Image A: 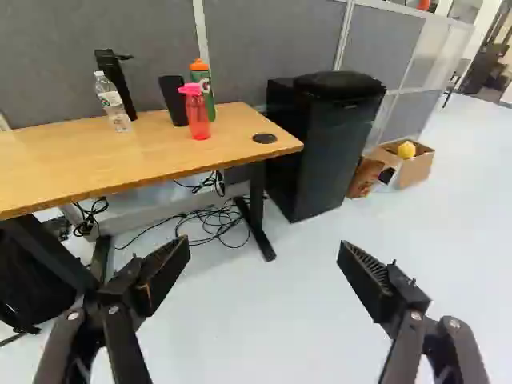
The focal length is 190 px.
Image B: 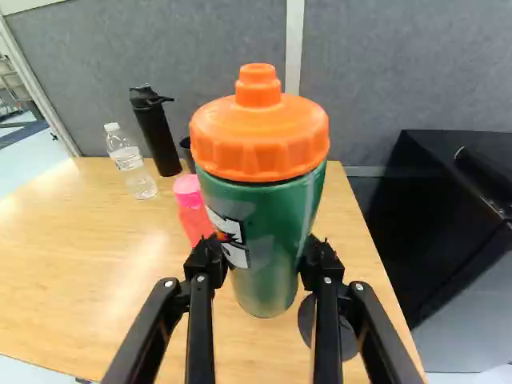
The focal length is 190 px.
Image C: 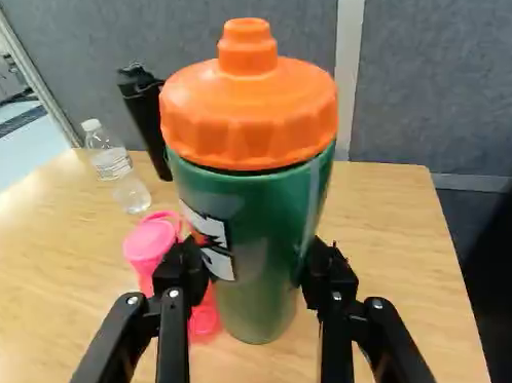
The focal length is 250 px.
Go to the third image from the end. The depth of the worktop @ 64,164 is 55.9 centimetres.
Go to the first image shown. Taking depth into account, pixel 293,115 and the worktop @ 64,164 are 93.1 centimetres apart.
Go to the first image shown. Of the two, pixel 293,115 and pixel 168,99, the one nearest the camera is pixel 168,99.
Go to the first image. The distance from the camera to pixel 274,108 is 114.9 centimetres.
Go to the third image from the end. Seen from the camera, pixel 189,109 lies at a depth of 64.2 centimetres.
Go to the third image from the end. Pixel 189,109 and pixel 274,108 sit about 64.7 centimetres from each other.
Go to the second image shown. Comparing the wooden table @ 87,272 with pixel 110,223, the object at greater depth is pixel 110,223.
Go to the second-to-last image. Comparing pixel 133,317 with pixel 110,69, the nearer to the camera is pixel 133,317.
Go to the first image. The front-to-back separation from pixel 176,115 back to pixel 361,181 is 73.7 centimetres.
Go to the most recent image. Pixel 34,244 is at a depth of 50.5 centimetres.
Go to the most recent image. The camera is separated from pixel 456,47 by 40.8 centimetres.
